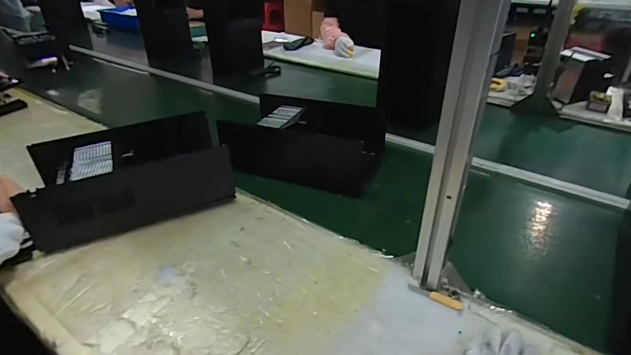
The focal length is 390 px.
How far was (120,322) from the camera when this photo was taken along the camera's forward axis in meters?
0.56

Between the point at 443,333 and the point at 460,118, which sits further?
the point at 443,333

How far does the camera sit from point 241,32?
159.6cm

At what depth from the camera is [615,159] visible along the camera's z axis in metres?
1.10

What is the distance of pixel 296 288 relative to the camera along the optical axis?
61.0 centimetres

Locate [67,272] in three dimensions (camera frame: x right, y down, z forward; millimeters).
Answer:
(-416, 158, 649)

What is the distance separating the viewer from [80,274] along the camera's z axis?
25.29 inches

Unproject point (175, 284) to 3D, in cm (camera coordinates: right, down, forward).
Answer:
(-22.3, 17.1, 61.8)

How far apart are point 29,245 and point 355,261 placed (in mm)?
558

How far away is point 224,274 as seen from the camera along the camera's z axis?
0.64 m

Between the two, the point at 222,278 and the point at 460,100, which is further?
the point at 222,278

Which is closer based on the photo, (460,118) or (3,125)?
(460,118)

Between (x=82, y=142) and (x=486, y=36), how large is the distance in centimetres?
74.0

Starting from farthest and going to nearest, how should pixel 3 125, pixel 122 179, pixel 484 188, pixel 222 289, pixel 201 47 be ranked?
pixel 201 47 > pixel 3 125 > pixel 484 188 > pixel 122 179 > pixel 222 289

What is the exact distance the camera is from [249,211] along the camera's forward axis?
0.78 metres

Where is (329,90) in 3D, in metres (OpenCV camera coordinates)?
(0.060, -0.377, 1.668)

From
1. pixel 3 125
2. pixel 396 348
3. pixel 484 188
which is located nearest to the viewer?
pixel 396 348

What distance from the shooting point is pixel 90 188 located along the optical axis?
0.66 m

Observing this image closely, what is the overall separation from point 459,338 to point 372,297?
0.13 meters

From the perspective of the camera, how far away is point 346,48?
5.619ft

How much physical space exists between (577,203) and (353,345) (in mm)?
618

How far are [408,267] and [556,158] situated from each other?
83.8cm

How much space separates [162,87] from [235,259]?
1521 mm
